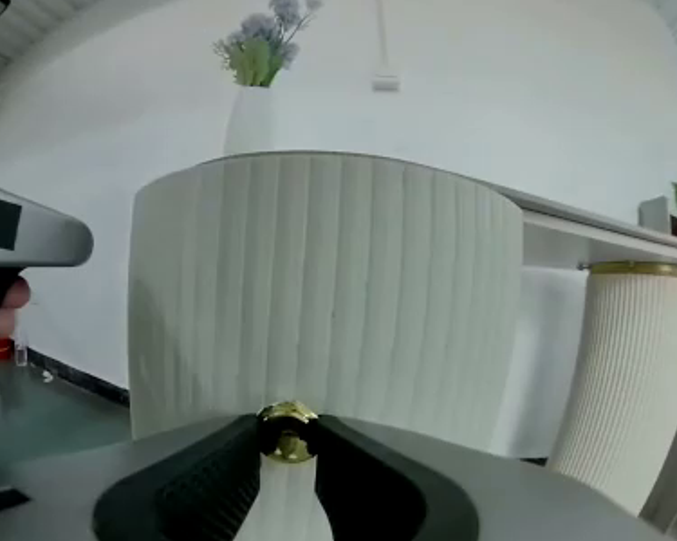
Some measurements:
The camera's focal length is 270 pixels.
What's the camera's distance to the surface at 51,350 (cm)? About 86.2 centimeters.
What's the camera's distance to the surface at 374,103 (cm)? About 85.0 centimeters.
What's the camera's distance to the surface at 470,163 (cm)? About 82.4 centimeters.
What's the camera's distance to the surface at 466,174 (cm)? About 82.1 centimeters.
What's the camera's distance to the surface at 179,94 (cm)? About 89.7 centimeters.
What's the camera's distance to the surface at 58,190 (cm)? About 91.8 centimeters.
